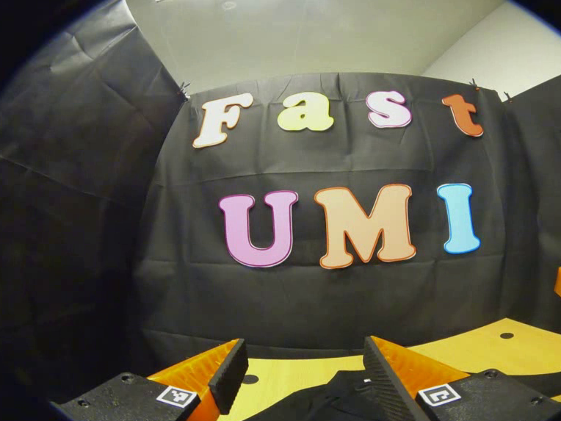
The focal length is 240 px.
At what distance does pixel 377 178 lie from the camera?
2.462ft

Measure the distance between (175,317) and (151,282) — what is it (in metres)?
0.186

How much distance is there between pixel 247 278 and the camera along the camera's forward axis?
76.3cm

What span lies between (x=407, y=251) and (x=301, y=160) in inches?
20.61

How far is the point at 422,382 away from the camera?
0.058m

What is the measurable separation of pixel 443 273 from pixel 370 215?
35.5 cm

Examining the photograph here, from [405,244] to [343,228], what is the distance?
0.730 ft

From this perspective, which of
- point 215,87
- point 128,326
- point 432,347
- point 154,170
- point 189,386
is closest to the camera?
point 189,386

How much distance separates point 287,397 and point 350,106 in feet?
3.673

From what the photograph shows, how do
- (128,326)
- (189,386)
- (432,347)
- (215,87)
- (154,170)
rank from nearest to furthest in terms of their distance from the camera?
(189,386) < (432,347) < (128,326) < (154,170) < (215,87)

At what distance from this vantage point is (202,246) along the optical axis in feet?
2.727

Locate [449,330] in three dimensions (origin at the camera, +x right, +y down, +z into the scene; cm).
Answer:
(61.2, 49.6, 57.3)

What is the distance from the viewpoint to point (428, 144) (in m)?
0.734

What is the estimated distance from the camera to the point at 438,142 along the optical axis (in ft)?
2.383

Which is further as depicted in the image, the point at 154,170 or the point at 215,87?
the point at 215,87

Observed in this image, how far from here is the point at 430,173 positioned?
719 mm

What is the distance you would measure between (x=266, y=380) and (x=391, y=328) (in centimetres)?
46.4

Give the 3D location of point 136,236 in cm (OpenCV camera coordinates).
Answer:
(-59.0, 10.6, 81.3)

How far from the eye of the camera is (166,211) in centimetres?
90.4

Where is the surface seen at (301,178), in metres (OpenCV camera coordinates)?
(0.072, -0.130, 0.811)

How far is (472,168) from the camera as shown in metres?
0.670

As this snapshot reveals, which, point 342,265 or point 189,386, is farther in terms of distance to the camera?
point 342,265

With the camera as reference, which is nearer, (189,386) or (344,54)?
(189,386)
